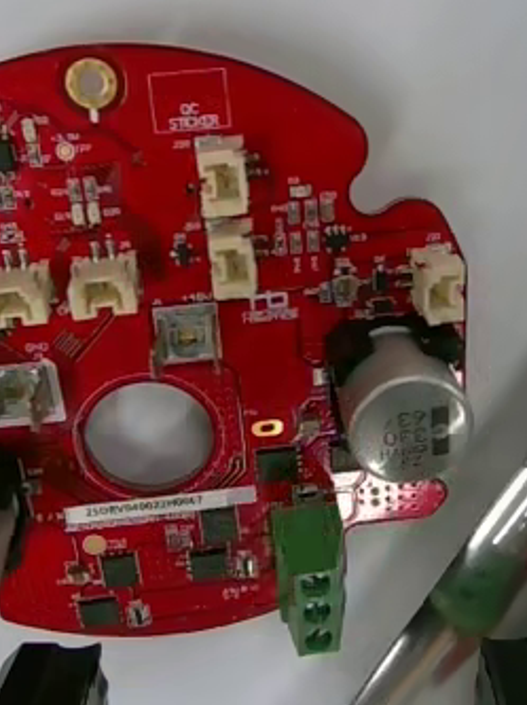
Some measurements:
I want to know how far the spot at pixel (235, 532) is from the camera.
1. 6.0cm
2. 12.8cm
2
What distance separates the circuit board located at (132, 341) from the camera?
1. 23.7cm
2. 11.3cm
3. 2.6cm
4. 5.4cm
2
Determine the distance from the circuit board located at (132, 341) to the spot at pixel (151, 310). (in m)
0.005m
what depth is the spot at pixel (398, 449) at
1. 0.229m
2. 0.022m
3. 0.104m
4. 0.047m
3
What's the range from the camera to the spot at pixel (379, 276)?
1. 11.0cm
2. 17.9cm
1
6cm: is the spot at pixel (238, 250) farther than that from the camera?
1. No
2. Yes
2
